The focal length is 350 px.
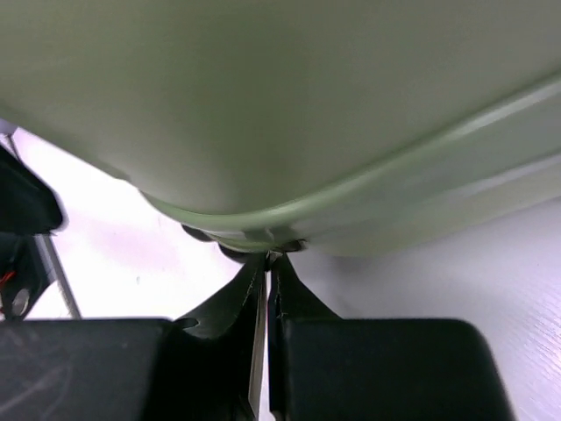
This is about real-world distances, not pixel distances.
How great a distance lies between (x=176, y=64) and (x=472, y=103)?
0.198 ft

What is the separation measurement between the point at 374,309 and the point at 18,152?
61.5cm

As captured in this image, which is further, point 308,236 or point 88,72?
point 308,236

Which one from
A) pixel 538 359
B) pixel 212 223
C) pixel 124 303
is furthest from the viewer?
pixel 124 303

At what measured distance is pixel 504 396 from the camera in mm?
30

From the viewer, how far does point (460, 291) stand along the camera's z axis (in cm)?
17.4

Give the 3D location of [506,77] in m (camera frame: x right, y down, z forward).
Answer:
(0.044, -0.026, 0.067)

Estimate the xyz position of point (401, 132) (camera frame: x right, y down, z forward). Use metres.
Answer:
(0.027, -0.018, 0.078)

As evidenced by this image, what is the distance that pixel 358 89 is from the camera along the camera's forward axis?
6.9 centimetres

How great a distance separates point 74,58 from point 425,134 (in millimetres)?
74

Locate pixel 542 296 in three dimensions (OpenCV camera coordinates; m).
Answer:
(0.119, 0.038, 0.156)

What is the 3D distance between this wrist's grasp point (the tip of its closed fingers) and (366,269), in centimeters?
7.8

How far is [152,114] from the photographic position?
75 millimetres

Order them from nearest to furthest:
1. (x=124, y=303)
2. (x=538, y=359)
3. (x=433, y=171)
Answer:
(x=433, y=171)
(x=538, y=359)
(x=124, y=303)

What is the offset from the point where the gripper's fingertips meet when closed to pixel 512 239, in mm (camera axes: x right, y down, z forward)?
(119, -6, 20)

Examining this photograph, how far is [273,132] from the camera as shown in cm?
7.9

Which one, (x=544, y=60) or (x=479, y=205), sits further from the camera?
(x=479, y=205)

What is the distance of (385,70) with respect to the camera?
0.066 meters

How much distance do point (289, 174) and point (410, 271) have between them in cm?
12.8

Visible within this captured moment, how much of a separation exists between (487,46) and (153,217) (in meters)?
0.306

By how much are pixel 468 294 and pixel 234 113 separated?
0.155m

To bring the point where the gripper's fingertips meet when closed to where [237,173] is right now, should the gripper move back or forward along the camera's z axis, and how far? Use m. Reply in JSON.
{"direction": "back", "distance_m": 0.058}

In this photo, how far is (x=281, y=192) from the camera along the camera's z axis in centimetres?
9.6

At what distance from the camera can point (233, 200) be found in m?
0.101

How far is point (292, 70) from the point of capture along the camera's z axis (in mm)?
66

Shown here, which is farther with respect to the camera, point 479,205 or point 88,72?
point 479,205

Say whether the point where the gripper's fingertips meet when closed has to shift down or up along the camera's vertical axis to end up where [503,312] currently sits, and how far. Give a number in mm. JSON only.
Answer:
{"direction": "down", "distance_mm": 28}
